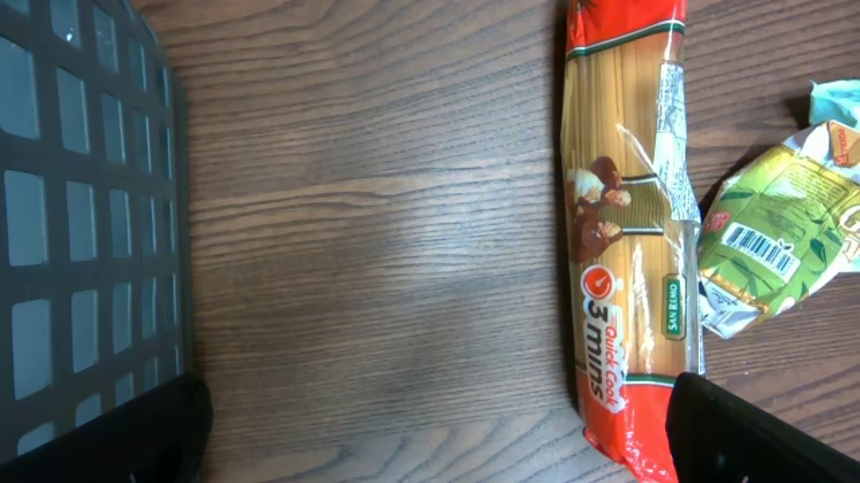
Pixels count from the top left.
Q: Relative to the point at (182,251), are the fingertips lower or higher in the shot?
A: In the shot, the fingertips appear lower than the point at (182,251).
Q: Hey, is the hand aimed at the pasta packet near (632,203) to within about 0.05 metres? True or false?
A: False
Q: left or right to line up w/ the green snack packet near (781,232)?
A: I'm going with right.
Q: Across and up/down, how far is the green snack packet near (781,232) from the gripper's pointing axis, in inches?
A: Go 7.6 inches right and 1.1 inches down.
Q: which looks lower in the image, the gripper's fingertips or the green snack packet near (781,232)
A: The gripper's fingertips are lower in the image.
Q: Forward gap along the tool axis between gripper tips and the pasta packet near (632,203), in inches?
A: 5.4 inches ahead.
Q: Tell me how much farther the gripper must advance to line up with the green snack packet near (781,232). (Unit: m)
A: Roughly 0.145 metres ahead of the tips.
